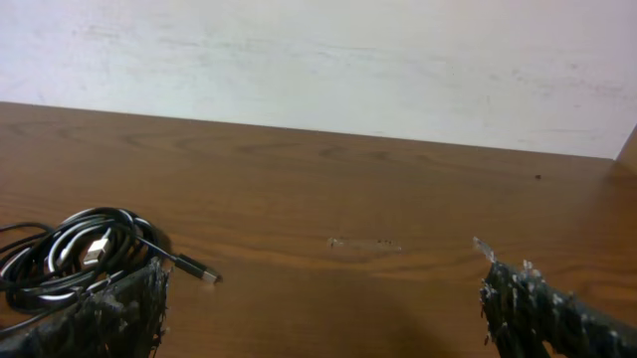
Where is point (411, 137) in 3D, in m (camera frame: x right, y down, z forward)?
(0.185, -0.076, 0.621)

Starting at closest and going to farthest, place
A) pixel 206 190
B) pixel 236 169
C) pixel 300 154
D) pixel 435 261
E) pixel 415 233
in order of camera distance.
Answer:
pixel 435 261 → pixel 415 233 → pixel 206 190 → pixel 236 169 → pixel 300 154

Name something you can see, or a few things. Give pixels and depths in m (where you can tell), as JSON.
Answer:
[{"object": "pale scuff", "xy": [363, 244], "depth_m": 0.360}, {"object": "cables", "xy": [76, 255]}, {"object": "plug", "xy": [202, 274], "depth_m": 0.304}]

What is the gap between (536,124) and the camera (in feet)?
1.954

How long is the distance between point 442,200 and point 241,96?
0.392 m

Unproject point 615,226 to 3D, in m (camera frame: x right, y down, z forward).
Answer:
(0.403, 0.066, 0.430)

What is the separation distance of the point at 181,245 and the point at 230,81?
1.149 feet

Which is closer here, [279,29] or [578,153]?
[279,29]

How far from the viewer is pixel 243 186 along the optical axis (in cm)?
43.8

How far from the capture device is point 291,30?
0.538 m

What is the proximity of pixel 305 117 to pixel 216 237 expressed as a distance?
329mm

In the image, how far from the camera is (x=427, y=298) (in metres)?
0.304

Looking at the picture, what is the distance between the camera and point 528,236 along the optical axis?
0.397 m

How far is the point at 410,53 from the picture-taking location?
1.792 feet

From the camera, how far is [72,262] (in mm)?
293

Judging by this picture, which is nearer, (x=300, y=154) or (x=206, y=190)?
(x=206, y=190)

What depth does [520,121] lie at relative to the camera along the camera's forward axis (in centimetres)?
59.4

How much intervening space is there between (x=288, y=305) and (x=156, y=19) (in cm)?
51.8
